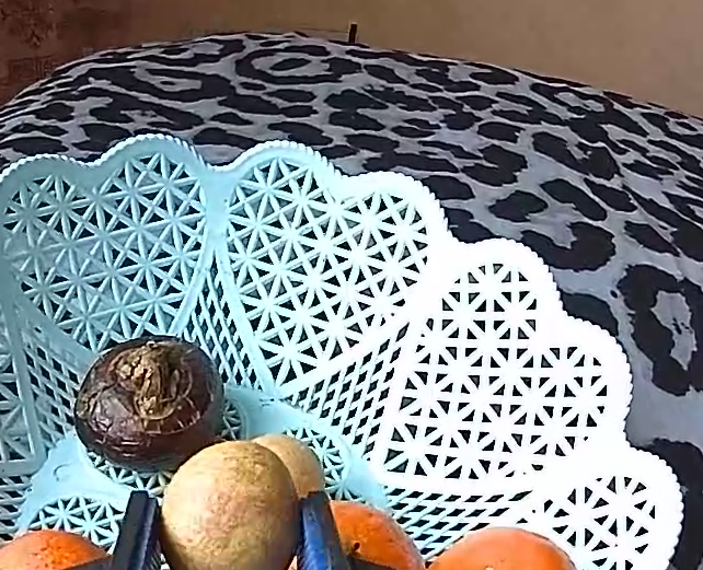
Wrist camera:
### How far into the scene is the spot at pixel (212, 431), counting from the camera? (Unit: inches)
The depth is 7.0 in.

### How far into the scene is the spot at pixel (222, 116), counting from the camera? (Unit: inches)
The depth is 14.2 in.

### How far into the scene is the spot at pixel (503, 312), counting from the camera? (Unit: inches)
The depth is 7.8 in.

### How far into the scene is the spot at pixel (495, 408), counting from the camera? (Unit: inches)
The depth is 7.6 in.

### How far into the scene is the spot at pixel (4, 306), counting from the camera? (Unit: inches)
The depth is 7.1 in.

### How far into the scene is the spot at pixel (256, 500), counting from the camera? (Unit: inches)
The depth is 4.1 in.

